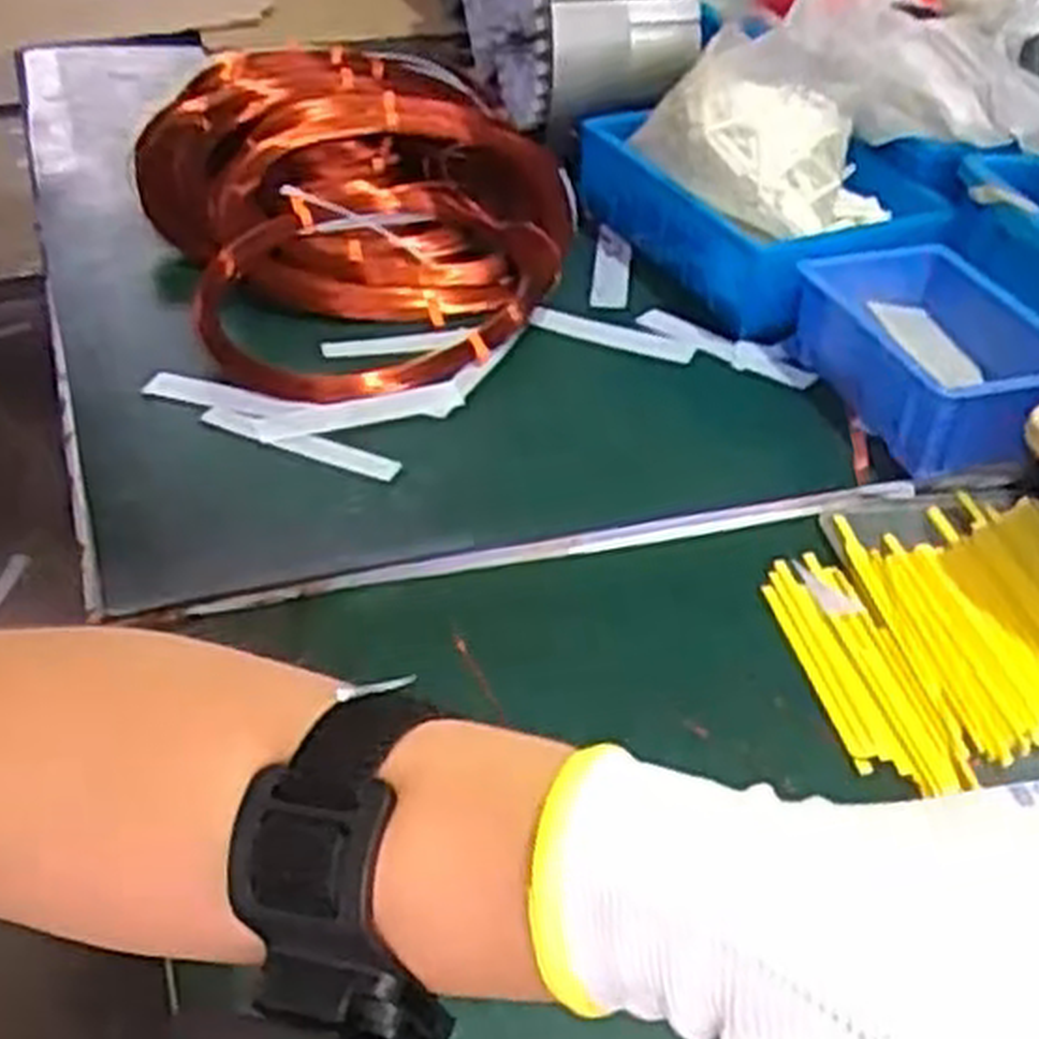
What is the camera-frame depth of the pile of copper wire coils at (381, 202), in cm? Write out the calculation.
Edge pixels: (141, 208), (577, 208)
Actual span across the line of sight ≈ 26.8 cm
Apparent span = 577 - 141 = 436 px
Focal length ≈ 1250 px
Depth = focal length × actual span / apparent span = 1250 × 26.8 / 436 = 76.8 cm
